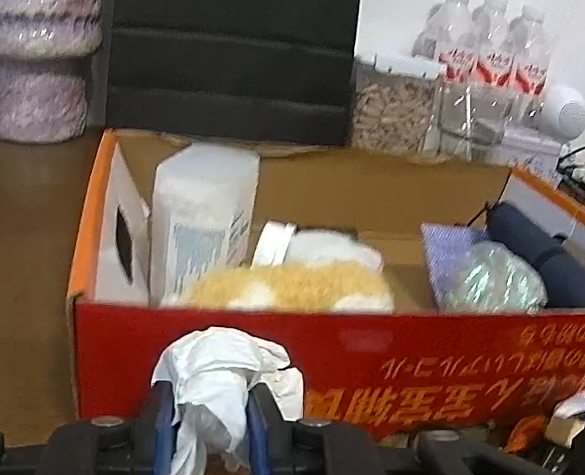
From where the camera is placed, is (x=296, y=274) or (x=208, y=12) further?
(x=208, y=12)

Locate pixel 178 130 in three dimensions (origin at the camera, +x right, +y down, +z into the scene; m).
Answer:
(-0.118, -0.112, 0.593)

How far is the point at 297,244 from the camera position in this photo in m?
0.313

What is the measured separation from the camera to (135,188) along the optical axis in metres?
0.399

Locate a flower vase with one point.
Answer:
(42, 35)

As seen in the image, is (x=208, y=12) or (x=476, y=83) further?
(x=476, y=83)

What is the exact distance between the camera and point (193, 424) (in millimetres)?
133

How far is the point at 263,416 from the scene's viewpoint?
4.50 inches

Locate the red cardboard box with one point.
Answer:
(296, 347)

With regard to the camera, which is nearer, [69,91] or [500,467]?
[500,467]

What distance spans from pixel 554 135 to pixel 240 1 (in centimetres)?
47.4

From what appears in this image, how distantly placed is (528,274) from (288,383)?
202mm

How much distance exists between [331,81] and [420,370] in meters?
0.436

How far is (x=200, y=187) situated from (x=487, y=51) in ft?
1.842

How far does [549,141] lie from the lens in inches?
27.67

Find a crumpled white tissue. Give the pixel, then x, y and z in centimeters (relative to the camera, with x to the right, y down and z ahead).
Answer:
(229, 382), at (-1.5, 3.5, 13.8)

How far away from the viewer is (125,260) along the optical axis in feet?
0.933

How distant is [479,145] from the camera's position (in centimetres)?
64.8

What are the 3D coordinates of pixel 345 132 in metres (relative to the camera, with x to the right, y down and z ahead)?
(0.062, -0.119, 0.656)

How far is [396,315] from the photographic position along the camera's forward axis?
21.3 centimetres
